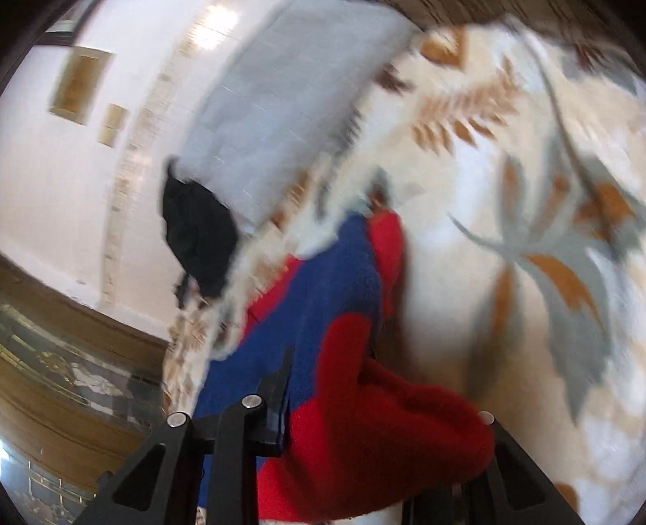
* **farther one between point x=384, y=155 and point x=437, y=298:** point x=384, y=155
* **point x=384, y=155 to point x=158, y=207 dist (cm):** 96.7
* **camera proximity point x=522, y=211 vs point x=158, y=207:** point x=522, y=211
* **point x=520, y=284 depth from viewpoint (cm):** 10.4
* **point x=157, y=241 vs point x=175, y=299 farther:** point x=175, y=299
